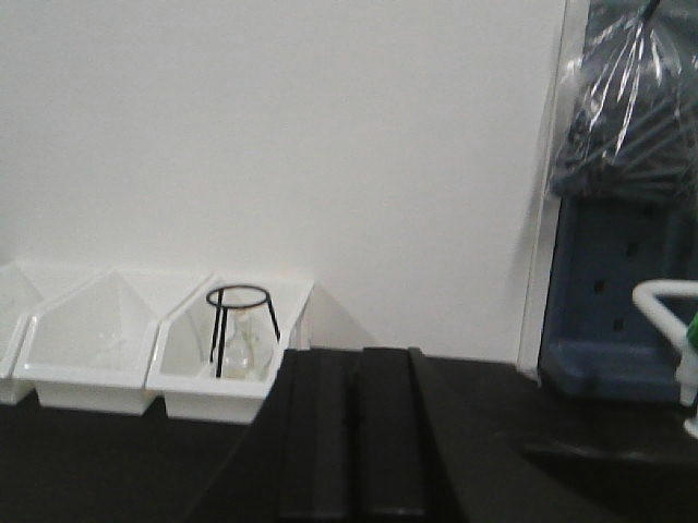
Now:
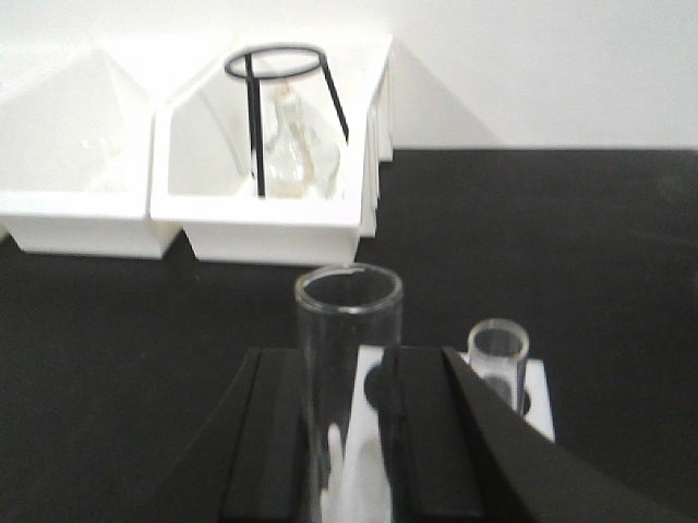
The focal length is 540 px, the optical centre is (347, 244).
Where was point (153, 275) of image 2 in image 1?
[136, 428]
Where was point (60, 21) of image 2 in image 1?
[92, 250]
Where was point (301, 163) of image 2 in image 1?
[246, 357]
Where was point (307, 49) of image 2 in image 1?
[258, 288]
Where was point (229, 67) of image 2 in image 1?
[208, 297]
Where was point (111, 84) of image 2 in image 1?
[119, 294]
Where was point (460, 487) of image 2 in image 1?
on the gripper
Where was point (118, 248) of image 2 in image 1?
[113, 409]
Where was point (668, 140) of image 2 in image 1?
[486, 357]
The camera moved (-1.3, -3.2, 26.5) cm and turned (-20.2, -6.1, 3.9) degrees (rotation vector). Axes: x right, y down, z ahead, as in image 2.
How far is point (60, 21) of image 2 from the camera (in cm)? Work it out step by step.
Match in image 1: (92, 250)
Lens distortion: small
With the camera's turn undone = (92, 250) rotated by (20.2, 6.1, -3.9) degrees = (143, 72)
Parallax in x = 143 - 60 = 83 px
Pixels from centre = 143 - 347 = -204 px
Depth = (focal length * move right - pixels from centre * move ahead) / parallax = (540 * (-1.3) - (-204) * 26.5) / 83 = (-702 - (-5406)) / 83 = 4704 / 83 = 56.7 cm
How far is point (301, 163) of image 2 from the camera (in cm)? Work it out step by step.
Match in image 1: (246, 357)
Lens distortion: small
With the camera's turn undone = (246, 357) rotated by (20.2, 6.1, -3.9) degrees = (307, 169)
Parallax in x = 307 - 301 = 6 px, too small to triangulate
Depth by eye: about 45.9 cm
